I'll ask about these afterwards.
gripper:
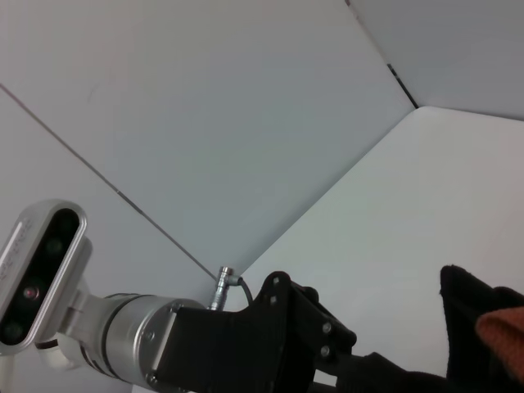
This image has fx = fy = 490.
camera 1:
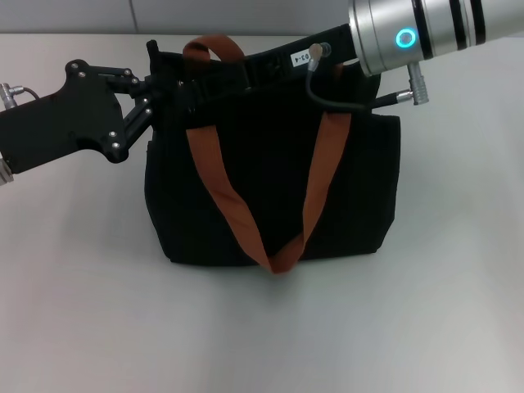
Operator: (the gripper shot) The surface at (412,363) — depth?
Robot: 0.444 meters
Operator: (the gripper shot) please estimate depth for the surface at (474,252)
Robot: 0.489 meters
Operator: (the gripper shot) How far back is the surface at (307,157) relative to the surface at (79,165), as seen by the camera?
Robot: 0.102 meters
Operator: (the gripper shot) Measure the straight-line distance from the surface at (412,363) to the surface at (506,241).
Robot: 0.148 meters
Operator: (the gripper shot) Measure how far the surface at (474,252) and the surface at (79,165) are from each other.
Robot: 0.486 meters
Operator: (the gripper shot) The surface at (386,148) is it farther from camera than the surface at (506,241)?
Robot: yes
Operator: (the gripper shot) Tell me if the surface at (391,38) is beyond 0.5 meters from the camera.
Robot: yes
